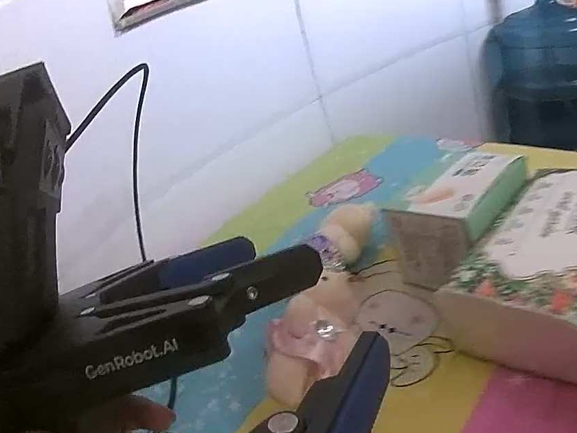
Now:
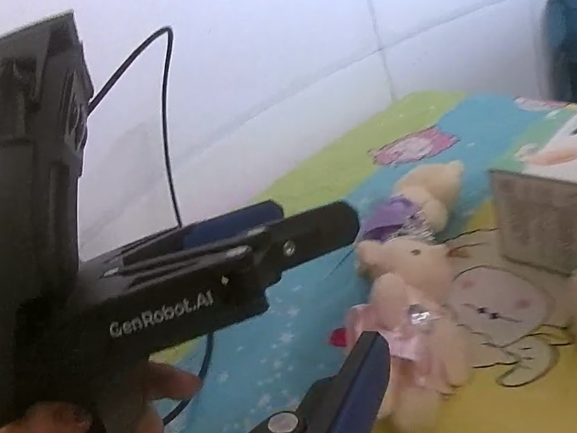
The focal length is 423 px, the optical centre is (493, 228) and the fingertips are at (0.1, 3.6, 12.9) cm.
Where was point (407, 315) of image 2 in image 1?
[315, 328]
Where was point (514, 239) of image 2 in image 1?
[410, 266]
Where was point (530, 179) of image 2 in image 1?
[412, 215]
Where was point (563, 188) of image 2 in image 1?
[437, 222]
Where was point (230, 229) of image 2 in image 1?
[198, 271]
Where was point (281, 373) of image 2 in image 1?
[225, 381]
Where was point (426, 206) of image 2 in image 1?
[339, 241]
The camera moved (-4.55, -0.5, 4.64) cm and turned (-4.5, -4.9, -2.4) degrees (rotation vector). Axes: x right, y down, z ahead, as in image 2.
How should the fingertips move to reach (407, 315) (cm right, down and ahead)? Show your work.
In image 1: (315, 328)
Lens distortion: too large to triangulate
Estimated depth: about 18.2 cm
Right of the camera = (x - centre x) * depth / focal length = (407 - 493) * 18.2 / 423 = -3.7 cm
Down from the camera = (y - centre y) * depth / focal length = (315 - 228) * 18.2 / 423 = 3.7 cm
From the fingertips = (right, down, depth) - fingertips = (-3.7, 3.7, 18.2) - (0.1, 3.6, 12.9) = (-3.8, 0.1, 5.3) cm
Is that point where the fingertips would close? no
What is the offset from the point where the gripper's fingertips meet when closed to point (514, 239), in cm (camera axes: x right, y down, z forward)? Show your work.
In image 1: (410, 266)
Lens distortion: small
Without the rotation = (410, 266) rotated by (4.5, 4.9, 2.4) degrees = (446, 230)
Parallax in x = 446 - 514 = -68 px
Pixels from centre = 446 - 493 = -47 px
Depth = (focal length * move right - pixels from centre * move ahead) / parallax = (423 * (-4.55) - (-47) * 4.64) / (-68) = (-1924.65 - (-218.08)) / (-68) = -1706.57 / (-68) = 25.1 cm
Right of the camera = (x - centre x) * depth / focal length = (514 - 493) * 25.1 / 423 = 1.2 cm
Down from the camera = (y - centre y) * depth / focal length = (239 - 228) * 25.1 / 423 = 0.7 cm
From the fingertips = (right, down, depth) - fingertips = (1.2, 0.7, 25.1) - (0.1, 3.6, 12.9) = (1.1, -2.9, 12.2) cm
Is that point where the fingertips would close? no
